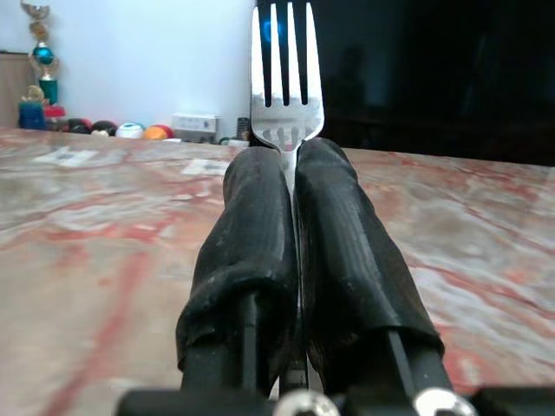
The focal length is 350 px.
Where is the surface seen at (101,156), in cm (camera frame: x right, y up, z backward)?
(-33.9, 9.3, -67.7)

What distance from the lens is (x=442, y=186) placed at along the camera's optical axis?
0.629 m

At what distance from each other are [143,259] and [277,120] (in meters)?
0.289

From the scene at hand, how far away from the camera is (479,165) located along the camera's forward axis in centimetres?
80.4

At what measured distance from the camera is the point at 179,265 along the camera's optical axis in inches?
13.66

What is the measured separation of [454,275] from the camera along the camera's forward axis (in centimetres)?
35.5

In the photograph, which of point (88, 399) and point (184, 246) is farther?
point (184, 246)

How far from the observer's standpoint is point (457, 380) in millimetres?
233

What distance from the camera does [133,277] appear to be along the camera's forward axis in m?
0.323

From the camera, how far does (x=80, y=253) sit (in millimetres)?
351

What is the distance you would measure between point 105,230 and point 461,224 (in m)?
0.464

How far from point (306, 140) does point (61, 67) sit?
141.1 centimetres

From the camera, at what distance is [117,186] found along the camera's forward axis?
531 millimetres

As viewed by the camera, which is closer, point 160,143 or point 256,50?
point 256,50

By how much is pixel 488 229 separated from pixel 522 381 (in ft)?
0.914

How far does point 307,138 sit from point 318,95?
17mm

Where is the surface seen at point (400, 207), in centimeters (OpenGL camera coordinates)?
(18.9, -0.6, -51.6)

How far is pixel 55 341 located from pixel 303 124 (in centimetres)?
24.8

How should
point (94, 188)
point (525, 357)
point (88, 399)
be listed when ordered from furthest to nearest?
point (94, 188)
point (525, 357)
point (88, 399)

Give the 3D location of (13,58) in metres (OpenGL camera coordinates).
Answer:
(-0.851, 0.475, -1.129)

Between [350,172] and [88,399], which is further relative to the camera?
[88,399]

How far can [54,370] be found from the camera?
224mm

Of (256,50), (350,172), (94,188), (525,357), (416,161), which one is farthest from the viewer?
(416,161)
